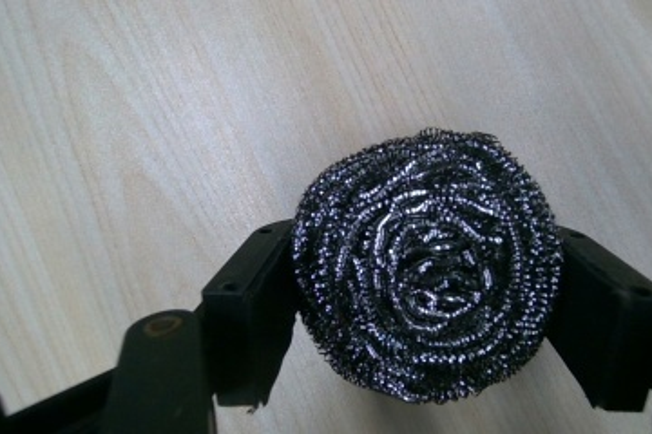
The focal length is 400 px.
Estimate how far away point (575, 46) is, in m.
0.110
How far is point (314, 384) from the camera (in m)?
0.116
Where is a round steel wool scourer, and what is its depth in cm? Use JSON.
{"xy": [426, 245], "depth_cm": 6.7}
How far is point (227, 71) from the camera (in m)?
0.116
